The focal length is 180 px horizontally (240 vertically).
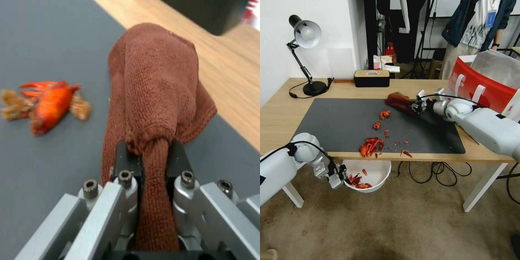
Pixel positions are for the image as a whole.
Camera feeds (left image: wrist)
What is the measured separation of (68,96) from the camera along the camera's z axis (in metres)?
0.18

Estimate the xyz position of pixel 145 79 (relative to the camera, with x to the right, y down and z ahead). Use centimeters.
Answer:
(1.1, -2.6, 12.1)

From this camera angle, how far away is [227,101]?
0.762ft

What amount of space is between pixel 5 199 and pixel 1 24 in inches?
8.79

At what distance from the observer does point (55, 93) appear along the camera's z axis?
0.17 m

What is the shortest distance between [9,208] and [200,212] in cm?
13.5

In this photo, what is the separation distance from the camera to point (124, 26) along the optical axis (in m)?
0.30

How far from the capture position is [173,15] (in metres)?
0.35

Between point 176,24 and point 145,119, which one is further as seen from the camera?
point 176,24

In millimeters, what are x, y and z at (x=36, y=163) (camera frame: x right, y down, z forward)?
(-81, 22, 154)

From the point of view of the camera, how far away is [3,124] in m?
0.17

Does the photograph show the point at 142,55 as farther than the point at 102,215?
Yes

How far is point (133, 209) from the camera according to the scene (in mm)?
89

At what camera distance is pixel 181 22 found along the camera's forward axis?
339 millimetres

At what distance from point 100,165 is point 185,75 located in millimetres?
93

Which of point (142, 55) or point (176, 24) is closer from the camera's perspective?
point (142, 55)

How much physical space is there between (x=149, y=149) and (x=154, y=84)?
0.04 m
